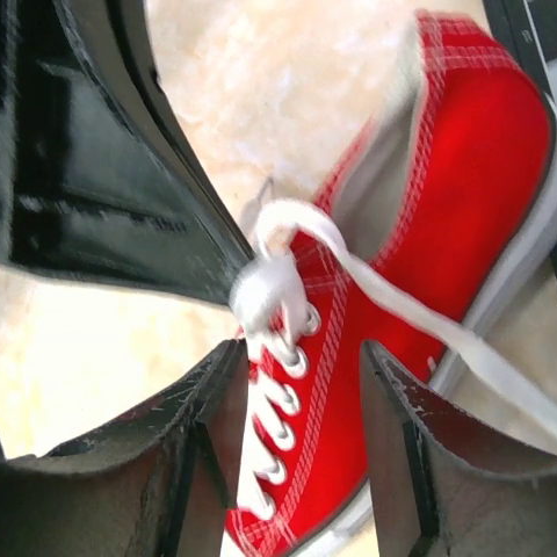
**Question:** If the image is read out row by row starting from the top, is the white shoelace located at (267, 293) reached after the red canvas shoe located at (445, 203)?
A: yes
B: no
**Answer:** A

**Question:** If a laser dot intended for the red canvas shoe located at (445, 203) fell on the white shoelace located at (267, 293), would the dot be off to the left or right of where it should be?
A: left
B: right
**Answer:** A

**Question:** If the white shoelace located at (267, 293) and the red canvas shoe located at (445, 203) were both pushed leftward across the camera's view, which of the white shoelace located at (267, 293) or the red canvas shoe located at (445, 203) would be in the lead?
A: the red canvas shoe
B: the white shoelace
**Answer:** B

